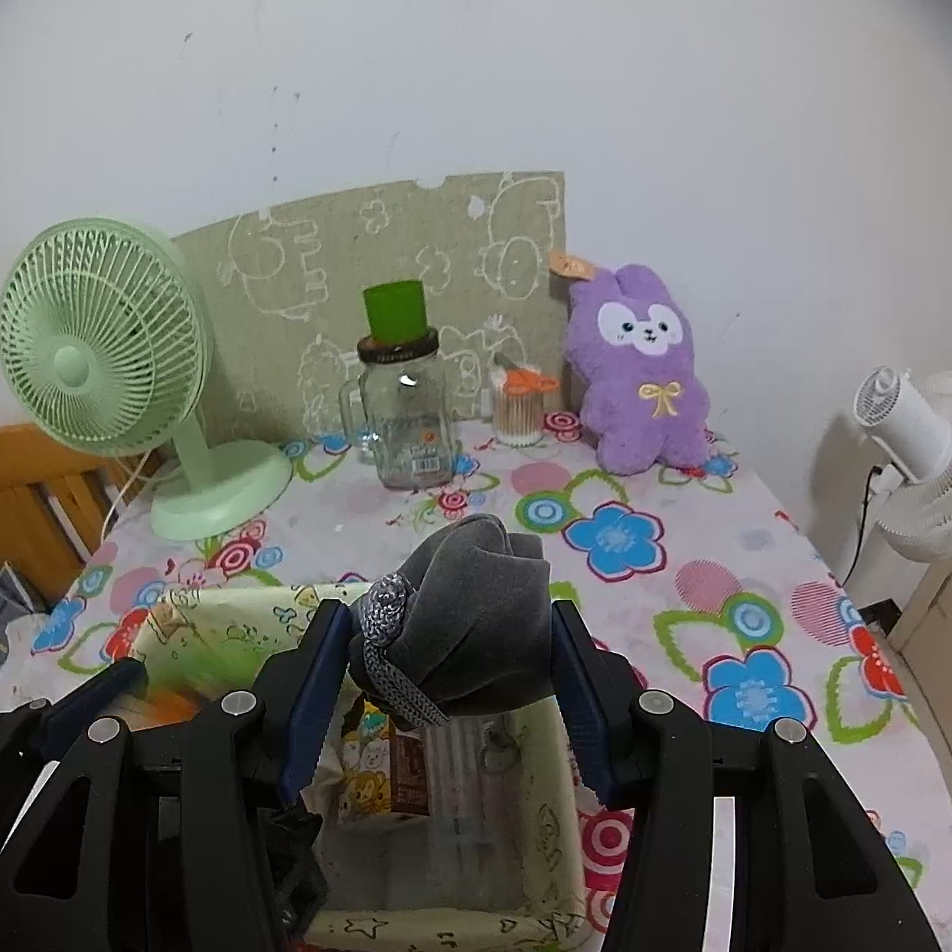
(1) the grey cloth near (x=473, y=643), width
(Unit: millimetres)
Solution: 33 millimetres
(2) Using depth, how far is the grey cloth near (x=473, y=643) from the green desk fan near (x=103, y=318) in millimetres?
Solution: 339 millimetres
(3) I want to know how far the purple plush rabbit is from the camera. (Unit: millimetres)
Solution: 409 millimetres
